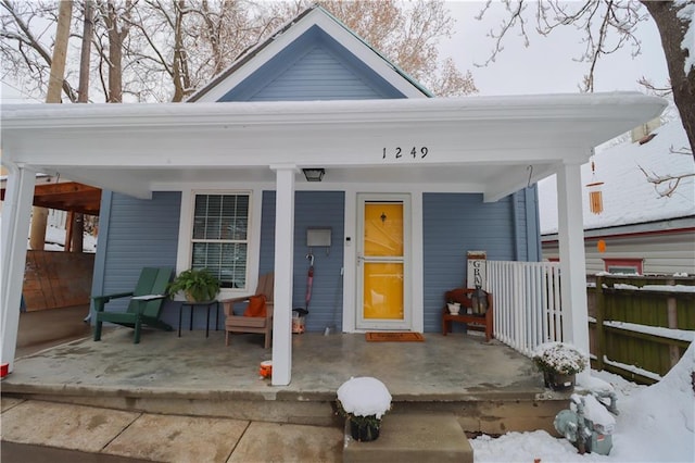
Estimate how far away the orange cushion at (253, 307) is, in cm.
434.8
